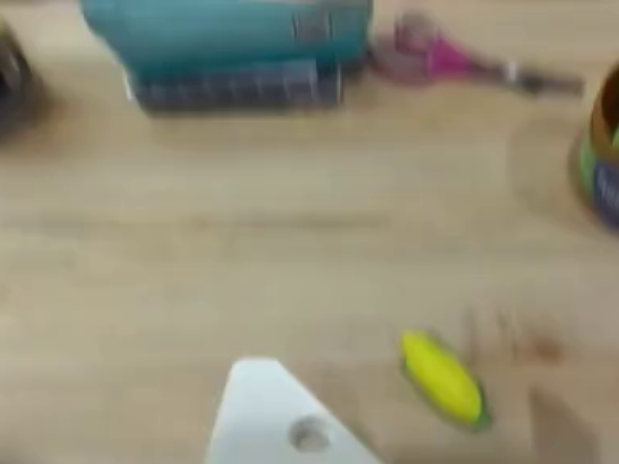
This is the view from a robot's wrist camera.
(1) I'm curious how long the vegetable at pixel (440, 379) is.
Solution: Maybe 9.7 centimetres.
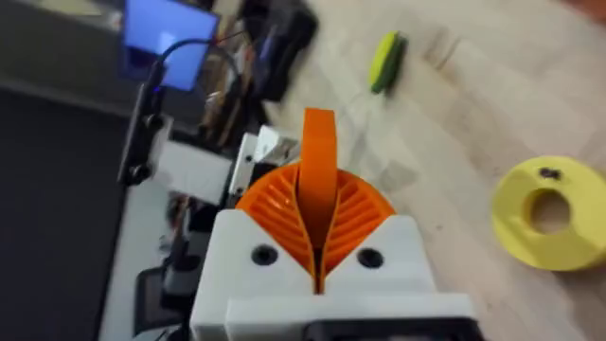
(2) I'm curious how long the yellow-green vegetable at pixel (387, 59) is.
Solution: Maybe 9.0 centimetres.
